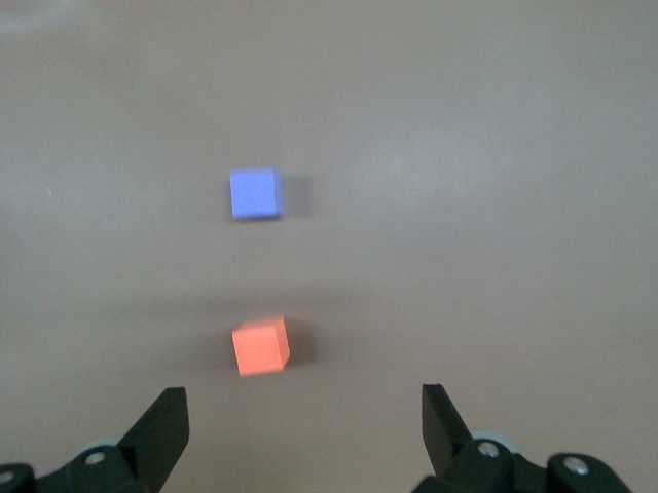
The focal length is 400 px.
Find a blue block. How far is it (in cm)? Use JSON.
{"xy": [257, 189], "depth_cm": 53.2}
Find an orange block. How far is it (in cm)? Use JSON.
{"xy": [259, 339], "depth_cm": 54.6}
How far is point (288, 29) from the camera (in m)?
0.57
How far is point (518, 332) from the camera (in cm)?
57.9
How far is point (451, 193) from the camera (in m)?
0.57
